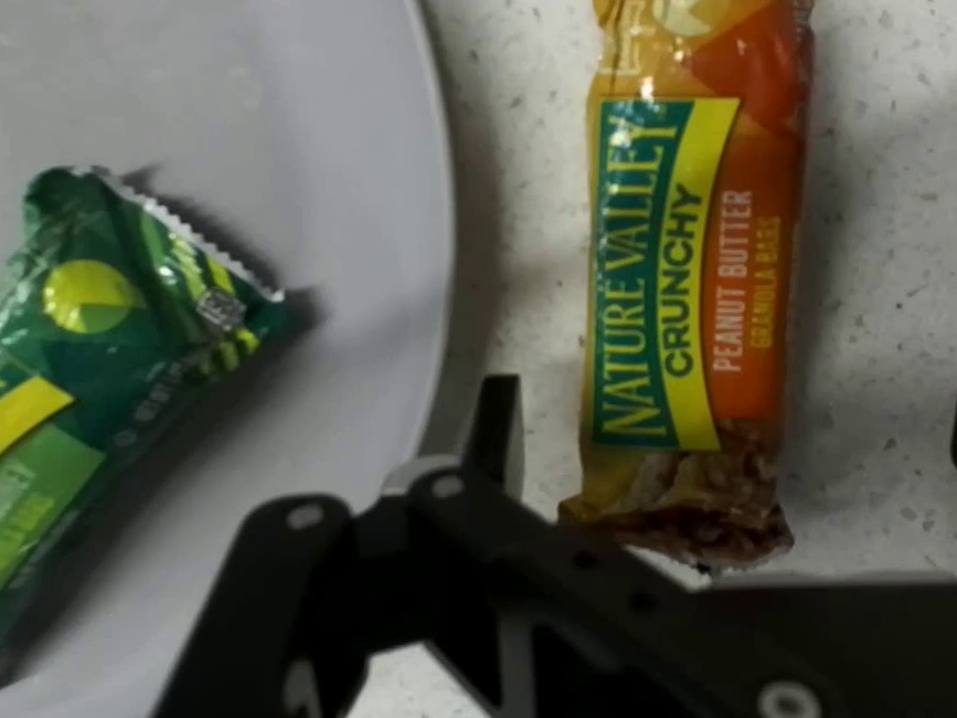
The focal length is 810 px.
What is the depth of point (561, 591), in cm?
8.5
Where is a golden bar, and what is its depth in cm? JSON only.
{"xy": [698, 254], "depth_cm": 14.9}
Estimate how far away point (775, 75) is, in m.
0.141
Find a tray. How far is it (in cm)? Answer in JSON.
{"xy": [337, 123], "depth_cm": 16.2}
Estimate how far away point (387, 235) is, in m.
0.166
